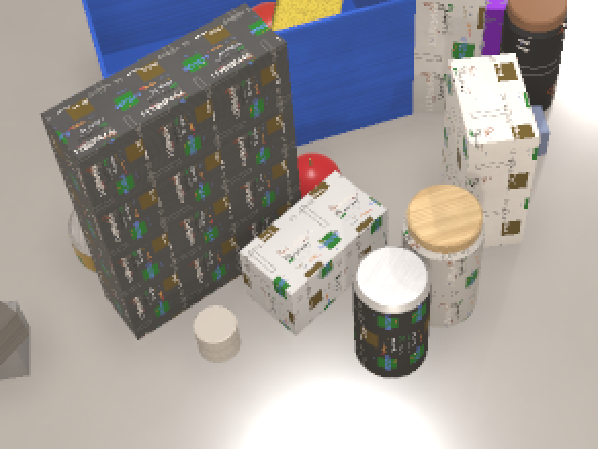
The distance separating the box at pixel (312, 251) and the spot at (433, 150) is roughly 8.7 inches.
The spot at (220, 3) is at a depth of 50.2 inches.
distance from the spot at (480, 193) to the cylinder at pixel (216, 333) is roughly 10.6 inches
